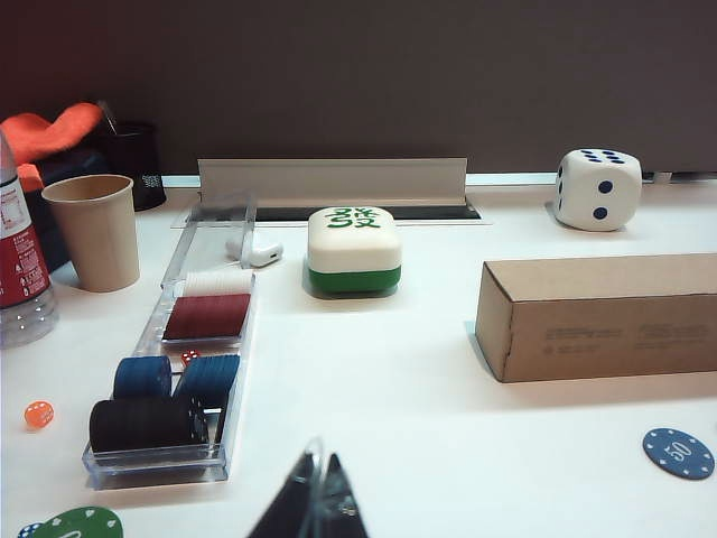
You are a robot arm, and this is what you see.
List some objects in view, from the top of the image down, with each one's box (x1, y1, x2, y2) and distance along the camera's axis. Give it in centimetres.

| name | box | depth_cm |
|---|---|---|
| plastic bottle | [0, 131, 58, 349] | 39.4 |
| large white die | [553, 149, 642, 231] | 59.1 |
| brown paper cup | [41, 175, 139, 291] | 43.5 |
| clear plastic chip tray | [82, 195, 255, 490] | 56.0 |
| white earbud | [226, 231, 283, 267] | 51.5 |
| brown cardboard box | [475, 254, 717, 382] | 35.0 |
| orange die | [25, 400, 54, 428] | 31.9 |
| blue poker chip | [643, 428, 715, 480] | 30.7 |

